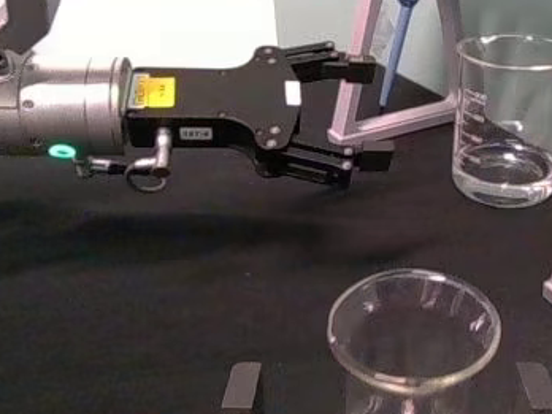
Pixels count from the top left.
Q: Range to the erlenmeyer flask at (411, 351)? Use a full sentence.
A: The range from the camera to the erlenmeyer flask at (411, 351) is 188 mm.
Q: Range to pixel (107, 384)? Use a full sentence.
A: The range from the camera to pixel (107, 384) is 355 mm.
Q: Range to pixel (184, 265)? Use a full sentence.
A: The range from the camera to pixel (184, 265) is 445 mm.
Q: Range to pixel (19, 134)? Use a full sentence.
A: The range from the camera to pixel (19, 134) is 351 mm.
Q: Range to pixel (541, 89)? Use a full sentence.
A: The range from the camera to pixel (541, 89) is 427 mm.
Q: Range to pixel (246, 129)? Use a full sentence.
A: The range from the camera to pixel (246, 129) is 352 mm.
